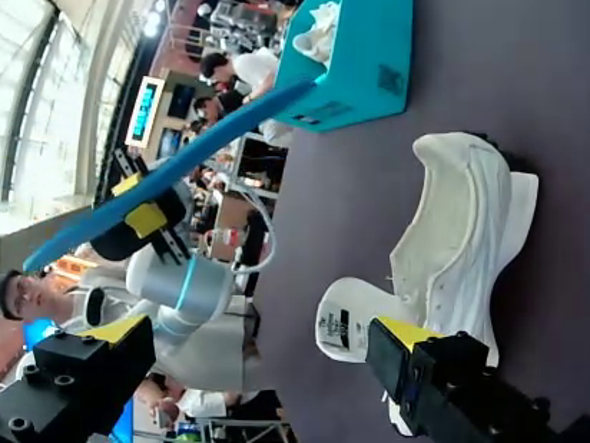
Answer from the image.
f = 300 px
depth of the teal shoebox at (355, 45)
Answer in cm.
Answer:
38.1 centimeters, roughly.
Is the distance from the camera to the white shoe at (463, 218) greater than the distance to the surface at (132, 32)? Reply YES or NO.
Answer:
NO.
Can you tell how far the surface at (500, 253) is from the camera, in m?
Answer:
Close to 0.214 meters.
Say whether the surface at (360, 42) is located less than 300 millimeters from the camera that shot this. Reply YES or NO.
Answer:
NO.
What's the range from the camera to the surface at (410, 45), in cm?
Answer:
Its depth is about 41.1 centimeters.
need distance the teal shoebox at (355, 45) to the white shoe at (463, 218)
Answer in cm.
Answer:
My estimate is 30.0 centimeters.
